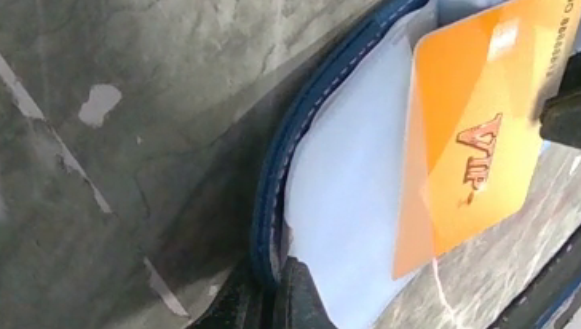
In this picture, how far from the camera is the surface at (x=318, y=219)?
6.1 inches
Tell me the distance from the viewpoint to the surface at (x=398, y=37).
5.7 inches
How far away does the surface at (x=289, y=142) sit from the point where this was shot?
5.3 inches
